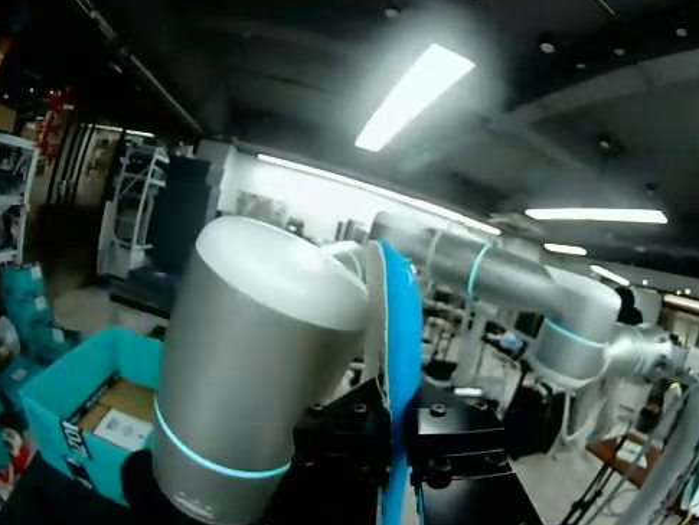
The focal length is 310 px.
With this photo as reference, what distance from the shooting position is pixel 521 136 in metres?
2.618

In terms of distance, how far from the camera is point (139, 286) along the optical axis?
4.534 ft

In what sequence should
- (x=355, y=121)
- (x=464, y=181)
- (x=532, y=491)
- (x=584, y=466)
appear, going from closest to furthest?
(x=532, y=491) < (x=584, y=466) < (x=355, y=121) < (x=464, y=181)

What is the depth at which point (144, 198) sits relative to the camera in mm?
3253

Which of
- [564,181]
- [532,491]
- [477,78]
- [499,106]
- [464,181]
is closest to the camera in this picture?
[532,491]

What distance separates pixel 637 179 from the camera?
2298 millimetres

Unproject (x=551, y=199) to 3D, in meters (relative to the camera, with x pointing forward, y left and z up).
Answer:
(3.871, -3.054, 1.002)

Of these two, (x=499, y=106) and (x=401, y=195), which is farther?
(x=401, y=195)

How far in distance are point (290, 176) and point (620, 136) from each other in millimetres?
4720

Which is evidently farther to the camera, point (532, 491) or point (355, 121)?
point (355, 121)

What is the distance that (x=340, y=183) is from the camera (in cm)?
499.9

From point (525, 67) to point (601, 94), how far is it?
692 millimetres

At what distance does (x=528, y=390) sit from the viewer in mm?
1795

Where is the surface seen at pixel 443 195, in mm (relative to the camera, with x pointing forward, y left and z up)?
(4850, -1544, 1134)

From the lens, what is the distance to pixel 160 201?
1.589 metres

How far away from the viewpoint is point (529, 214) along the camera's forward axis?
394.4cm

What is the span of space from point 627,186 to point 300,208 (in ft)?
15.965

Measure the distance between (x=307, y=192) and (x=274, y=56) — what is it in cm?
244.0

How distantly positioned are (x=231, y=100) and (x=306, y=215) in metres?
2.343

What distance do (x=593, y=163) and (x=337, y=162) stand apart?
376.8 cm

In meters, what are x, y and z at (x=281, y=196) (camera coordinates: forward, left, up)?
(4.915, 1.143, 1.079)

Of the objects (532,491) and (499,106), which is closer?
(532,491)

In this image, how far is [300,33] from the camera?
2274 mm
